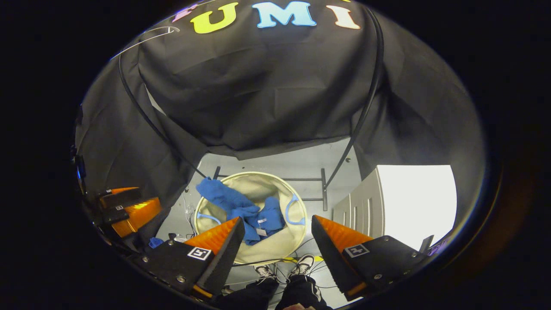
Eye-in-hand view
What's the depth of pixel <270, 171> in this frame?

107.8 centimetres

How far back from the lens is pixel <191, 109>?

78.0 centimetres

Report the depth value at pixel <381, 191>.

29.2 centimetres

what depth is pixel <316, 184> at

98.4 centimetres

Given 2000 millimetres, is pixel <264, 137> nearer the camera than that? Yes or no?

yes

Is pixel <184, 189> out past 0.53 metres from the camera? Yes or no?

yes

